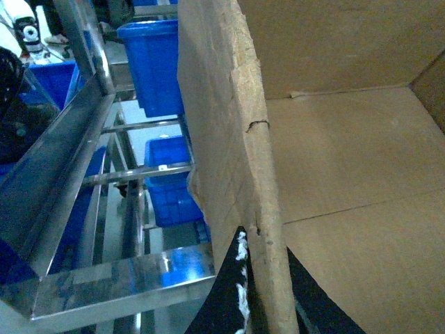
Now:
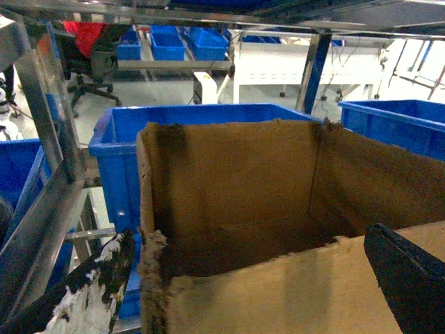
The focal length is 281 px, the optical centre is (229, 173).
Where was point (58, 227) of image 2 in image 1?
[98, 118]
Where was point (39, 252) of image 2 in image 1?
[86, 131]
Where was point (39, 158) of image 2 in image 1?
[75, 75]
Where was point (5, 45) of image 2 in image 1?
out of view
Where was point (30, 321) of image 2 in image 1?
on the gripper
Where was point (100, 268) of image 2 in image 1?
on the gripper
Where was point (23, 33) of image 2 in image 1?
out of view
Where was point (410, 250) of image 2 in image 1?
on the gripper
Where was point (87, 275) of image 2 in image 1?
on the gripper
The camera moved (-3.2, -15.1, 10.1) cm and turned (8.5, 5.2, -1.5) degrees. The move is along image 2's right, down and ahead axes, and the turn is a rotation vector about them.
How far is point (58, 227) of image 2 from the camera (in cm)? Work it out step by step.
Same point in image 1: (98, 118)
Lens distortion: small
Corrected for the turn = (98, 118) rotated by (-8.5, -5.2, 1.5) degrees = (69, 155)
Shift in y = 155 - 227 = -72 px
Pixels from centre = 155 - 173 = -18 px
Depth = (focal length * move down - pixels from centre * move ahead) / shift = (281 * (-15.1) - (-18) * 10.1) / (-72) = (-4243.1 - (-181.8)) / (-72) = -4061.3 / (-72) = 56.4 cm
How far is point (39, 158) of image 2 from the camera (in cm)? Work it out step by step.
Same point in image 1: (75, 75)
Lens distortion: small
Corrected for the turn = (75, 75) rotated by (-8.5, -5.2, 1.5) degrees = (50, 111)
Shift in y = 111 - 158 = -47 px
Pixels from centre = 111 - 173 = -62 px
Depth = (focal length * move down - pixels from centre * move ahead) / shift = (281 * (-15.1) - (-62) * 10.1) / (-47) = (-4243.1 - (-626.2)) / (-47) = -3616.9 / (-47) = 77.0 cm
